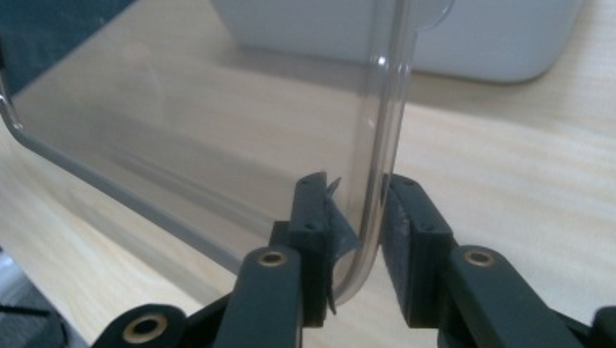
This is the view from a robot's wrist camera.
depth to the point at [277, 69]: 202 millimeters
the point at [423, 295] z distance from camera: 76 millimeters
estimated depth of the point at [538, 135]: 204 millimeters
